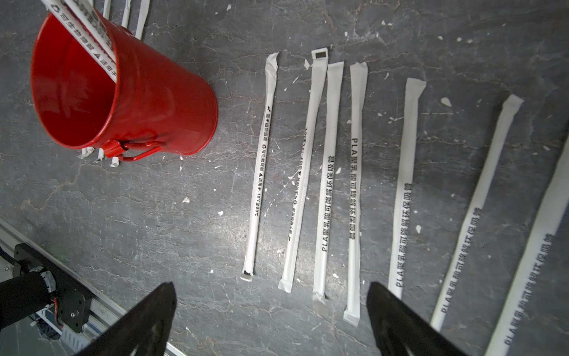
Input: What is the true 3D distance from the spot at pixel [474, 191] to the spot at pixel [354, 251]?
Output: I get 10.8 centimetres.
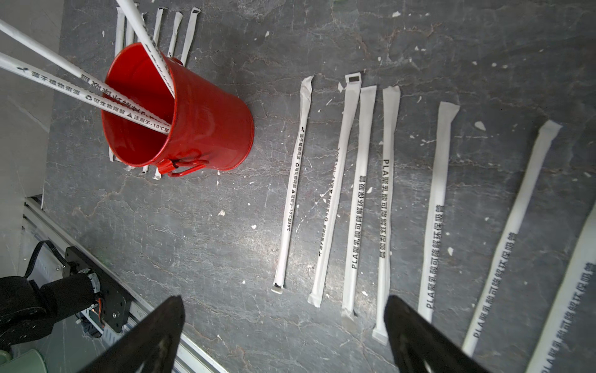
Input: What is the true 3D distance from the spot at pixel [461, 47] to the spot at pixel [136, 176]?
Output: I get 44.6 centimetres.
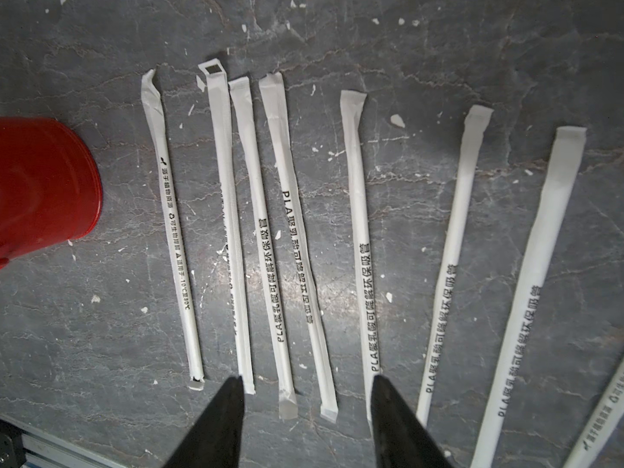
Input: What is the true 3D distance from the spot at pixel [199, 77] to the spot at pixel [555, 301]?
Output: I get 25.6 centimetres.
